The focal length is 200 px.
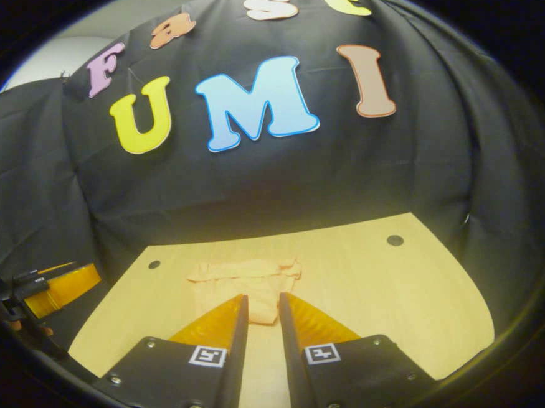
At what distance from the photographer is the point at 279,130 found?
1.860ft

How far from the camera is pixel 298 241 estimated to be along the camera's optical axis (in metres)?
0.641

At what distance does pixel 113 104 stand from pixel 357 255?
1.126 m

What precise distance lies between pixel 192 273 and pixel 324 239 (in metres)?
0.443

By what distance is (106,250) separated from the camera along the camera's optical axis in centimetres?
72.7

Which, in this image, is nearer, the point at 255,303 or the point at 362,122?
the point at 255,303

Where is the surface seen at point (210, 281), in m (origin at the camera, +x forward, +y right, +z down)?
(0.502, -0.173, 0.247)

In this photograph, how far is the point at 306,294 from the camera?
424 mm

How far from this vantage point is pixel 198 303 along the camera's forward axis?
1.418 ft

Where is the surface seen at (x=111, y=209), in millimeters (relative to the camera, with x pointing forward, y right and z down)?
(688, -728, 24)

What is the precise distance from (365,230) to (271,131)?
46.9 cm

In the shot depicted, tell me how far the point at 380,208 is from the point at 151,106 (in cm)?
93.1

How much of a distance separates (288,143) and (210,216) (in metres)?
0.402

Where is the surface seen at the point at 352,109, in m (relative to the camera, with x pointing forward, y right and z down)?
(0.515, 0.247, -0.331)

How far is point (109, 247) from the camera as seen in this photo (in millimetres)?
729

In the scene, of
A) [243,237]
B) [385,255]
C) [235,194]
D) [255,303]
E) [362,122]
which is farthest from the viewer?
[243,237]

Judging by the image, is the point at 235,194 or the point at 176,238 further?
the point at 176,238

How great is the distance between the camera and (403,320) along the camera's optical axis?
270 mm

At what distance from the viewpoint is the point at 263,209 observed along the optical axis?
68.1cm

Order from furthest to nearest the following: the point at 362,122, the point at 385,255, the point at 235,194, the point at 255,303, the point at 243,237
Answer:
the point at 243,237 > the point at 235,194 > the point at 362,122 > the point at 385,255 > the point at 255,303

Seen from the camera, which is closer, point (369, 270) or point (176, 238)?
point (369, 270)

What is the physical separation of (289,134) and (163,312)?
0.685m

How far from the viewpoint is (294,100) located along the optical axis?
1.716 feet
